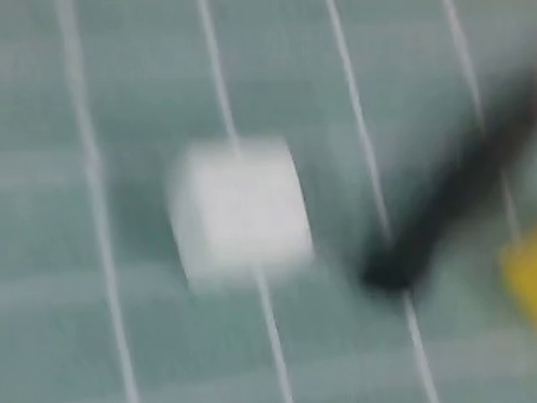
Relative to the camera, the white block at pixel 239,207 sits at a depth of 310 mm.
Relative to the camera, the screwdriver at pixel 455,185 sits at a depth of 362 mm.
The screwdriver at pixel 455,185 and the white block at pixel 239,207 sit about 97 mm from each other.
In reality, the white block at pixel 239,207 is 42 mm wide.
